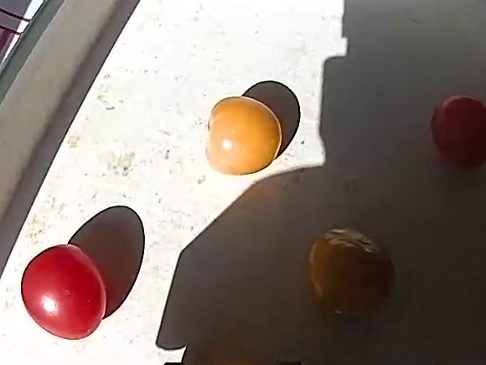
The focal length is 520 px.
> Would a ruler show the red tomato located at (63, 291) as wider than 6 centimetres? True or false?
False.
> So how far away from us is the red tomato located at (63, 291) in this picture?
~11.9 centimetres.
